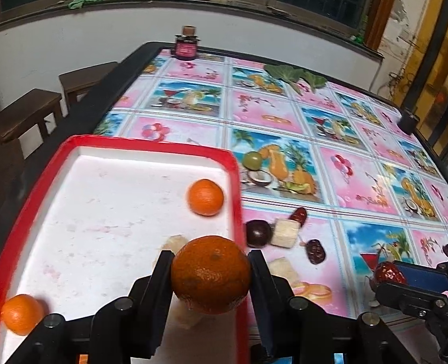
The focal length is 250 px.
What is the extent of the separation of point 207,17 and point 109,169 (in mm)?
1219

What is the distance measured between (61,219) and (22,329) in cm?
12.3

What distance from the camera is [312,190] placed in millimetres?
311

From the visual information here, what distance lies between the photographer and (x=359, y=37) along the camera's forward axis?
118.2cm

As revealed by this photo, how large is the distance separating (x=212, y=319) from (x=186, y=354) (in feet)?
0.118

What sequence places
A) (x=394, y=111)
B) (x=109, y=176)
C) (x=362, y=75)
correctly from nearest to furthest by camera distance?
1. (x=109, y=176)
2. (x=394, y=111)
3. (x=362, y=75)

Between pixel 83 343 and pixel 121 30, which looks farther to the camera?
pixel 121 30

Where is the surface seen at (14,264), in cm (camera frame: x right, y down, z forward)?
(-18.6, 7.2, 14.9)

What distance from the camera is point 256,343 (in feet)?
0.552

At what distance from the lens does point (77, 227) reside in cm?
20.6

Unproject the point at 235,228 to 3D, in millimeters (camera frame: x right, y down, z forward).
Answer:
(11, 43, 225)

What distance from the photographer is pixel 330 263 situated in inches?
9.29

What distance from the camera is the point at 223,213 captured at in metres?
0.253

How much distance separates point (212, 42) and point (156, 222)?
1281 millimetres

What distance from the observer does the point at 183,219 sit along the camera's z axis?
238 millimetres

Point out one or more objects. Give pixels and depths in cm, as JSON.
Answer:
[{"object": "tray", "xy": [127, 211], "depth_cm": 23.1}]

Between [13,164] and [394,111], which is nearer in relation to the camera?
[13,164]

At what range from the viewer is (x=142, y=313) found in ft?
0.233
